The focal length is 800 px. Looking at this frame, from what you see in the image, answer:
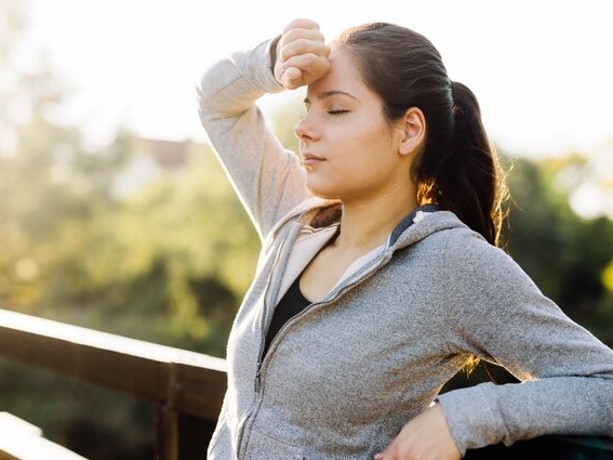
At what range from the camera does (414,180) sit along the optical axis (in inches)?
56.5

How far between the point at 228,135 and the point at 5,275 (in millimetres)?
18383

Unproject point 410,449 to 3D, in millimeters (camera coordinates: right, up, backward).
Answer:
(137, -290, -1062)

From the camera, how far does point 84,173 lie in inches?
754

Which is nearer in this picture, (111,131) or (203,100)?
(203,100)

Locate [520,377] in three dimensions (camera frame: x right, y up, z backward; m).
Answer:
(0.31, -0.21, -1.17)

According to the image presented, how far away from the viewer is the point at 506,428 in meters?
1.01

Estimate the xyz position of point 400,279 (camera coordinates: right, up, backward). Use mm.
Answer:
(139, -74, -1192)

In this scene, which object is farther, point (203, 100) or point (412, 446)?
point (203, 100)

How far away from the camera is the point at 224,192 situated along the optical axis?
21.3 metres

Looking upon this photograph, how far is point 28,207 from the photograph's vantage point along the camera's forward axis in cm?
1820

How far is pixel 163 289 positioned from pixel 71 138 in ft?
15.3

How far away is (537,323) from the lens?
1.09 meters

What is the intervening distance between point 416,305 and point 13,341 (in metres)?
1.23

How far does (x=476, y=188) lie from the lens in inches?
55.1

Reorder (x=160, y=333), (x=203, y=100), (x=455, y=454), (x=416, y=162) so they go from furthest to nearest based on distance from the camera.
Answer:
(x=160, y=333) → (x=203, y=100) → (x=416, y=162) → (x=455, y=454)

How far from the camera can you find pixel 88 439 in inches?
663

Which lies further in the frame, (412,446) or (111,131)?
(111,131)

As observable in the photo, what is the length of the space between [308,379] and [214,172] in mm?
20721

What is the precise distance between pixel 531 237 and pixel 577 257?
2.25m

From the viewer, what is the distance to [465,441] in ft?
3.40

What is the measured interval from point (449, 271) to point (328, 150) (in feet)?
1.05

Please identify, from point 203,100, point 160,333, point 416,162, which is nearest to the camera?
point 416,162
